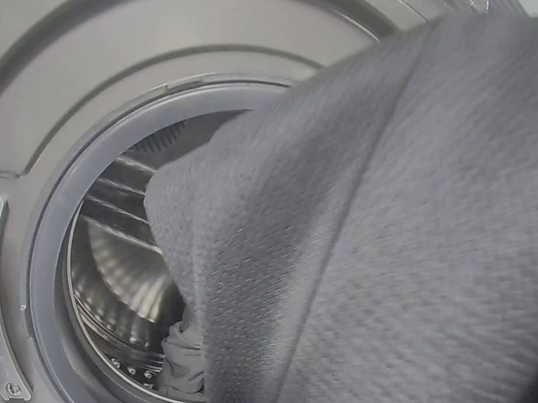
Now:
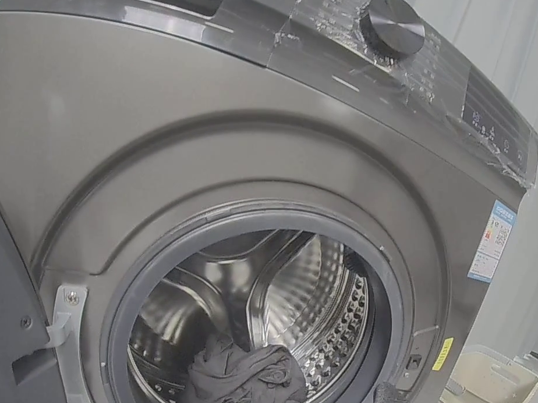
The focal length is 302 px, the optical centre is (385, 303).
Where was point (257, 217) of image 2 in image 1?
[234, 91]
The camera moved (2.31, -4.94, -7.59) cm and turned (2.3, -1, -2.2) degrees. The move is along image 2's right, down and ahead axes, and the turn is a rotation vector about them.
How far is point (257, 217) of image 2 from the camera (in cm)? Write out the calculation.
Same point in image 1: (234, 91)
Lens distortion: too large to triangulate
Depth by eye ≈ 21.6 cm
